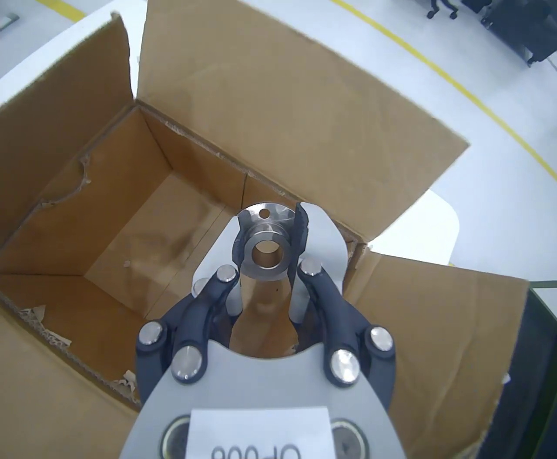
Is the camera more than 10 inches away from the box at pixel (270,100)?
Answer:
no
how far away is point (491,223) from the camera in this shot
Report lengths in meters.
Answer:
That's 1.253 meters.
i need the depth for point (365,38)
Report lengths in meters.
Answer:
Its depth is about 1.483 meters.
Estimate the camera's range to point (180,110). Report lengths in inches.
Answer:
Close to 8.4 inches.
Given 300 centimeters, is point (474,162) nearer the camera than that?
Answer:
yes
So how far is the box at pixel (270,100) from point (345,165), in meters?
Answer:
~0.089 meters
